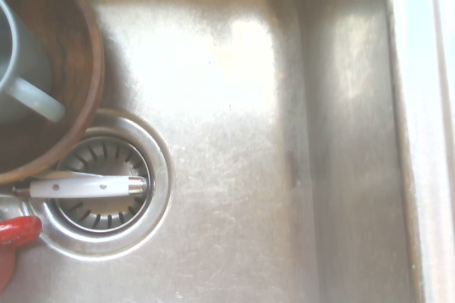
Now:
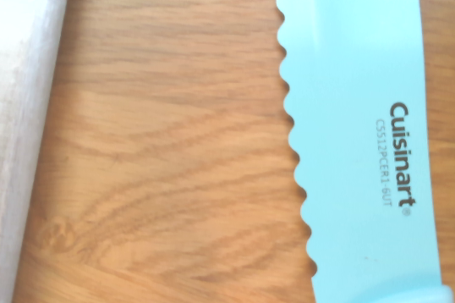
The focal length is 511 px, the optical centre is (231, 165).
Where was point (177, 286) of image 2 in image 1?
out of view
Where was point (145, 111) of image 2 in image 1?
out of view
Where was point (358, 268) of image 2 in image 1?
out of view
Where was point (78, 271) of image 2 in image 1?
out of view
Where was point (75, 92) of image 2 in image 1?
out of view
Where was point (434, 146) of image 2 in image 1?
out of view
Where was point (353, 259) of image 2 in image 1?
out of view
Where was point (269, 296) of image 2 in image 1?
out of view
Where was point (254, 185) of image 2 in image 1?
out of view
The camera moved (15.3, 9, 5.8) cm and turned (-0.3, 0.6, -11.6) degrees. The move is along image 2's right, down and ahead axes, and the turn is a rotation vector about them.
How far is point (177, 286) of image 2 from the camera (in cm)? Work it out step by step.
In image 1: out of view, so can't triangulate
Estimated depth ≈ 14.5 cm
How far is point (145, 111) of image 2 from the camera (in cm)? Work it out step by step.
In image 1: out of view, so can't triangulate
Estimated depth ≈ 14.7 cm
